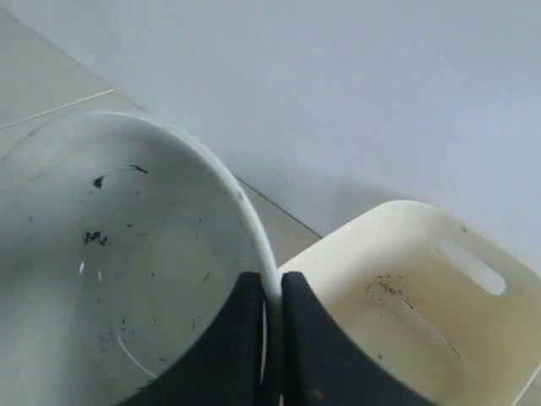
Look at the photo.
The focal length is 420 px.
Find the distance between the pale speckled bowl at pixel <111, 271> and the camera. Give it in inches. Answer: 6.3 in
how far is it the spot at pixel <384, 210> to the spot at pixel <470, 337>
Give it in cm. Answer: 15.5 cm
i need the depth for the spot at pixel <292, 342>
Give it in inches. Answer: 3.2 in
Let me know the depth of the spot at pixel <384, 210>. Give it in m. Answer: 0.419 m
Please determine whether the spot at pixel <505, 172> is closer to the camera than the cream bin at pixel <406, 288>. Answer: yes
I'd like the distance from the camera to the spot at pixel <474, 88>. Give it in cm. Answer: 34.7 cm
